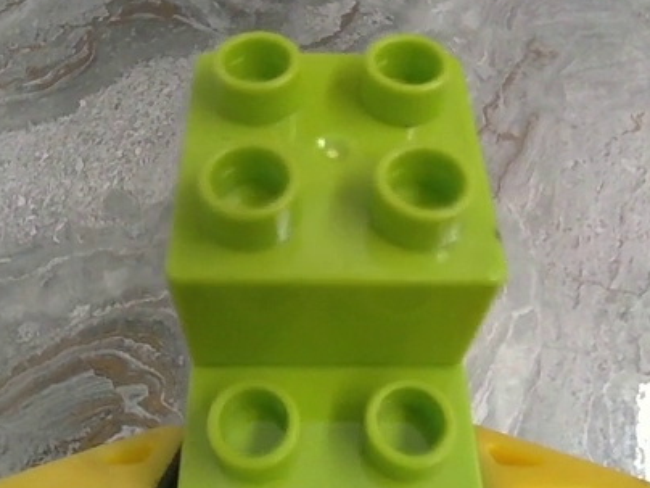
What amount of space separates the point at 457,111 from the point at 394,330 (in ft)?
0.081

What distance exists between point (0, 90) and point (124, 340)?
0.118 metres

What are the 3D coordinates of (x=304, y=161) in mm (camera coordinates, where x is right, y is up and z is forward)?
(-2, 8, 65)

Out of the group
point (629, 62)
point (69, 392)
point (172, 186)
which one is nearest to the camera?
point (69, 392)

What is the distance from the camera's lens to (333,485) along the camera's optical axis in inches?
2.62

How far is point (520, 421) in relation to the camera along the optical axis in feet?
0.588

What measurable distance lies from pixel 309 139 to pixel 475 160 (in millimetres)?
17

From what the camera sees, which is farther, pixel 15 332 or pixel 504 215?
pixel 504 215

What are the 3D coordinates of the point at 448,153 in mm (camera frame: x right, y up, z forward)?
(12, 9, 61)

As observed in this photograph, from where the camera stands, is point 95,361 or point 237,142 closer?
point 237,142

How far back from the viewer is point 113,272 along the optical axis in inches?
7.71

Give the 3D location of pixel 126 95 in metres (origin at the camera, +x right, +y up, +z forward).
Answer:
(-0.076, 0.056, 0.236)

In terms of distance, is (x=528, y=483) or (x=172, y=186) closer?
(x=528, y=483)

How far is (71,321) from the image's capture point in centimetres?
18.6

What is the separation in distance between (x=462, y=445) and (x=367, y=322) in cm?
1.8

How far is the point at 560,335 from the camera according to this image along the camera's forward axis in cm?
19.4

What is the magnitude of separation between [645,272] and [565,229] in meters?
0.028

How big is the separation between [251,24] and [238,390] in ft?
0.731

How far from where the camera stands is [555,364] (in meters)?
0.189

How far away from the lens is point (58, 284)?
7.58 inches

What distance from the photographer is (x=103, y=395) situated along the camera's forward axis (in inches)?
6.90

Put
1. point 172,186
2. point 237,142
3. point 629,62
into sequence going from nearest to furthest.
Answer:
point 237,142 → point 172,186 → point 629,62

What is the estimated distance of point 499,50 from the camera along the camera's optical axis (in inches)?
10.33
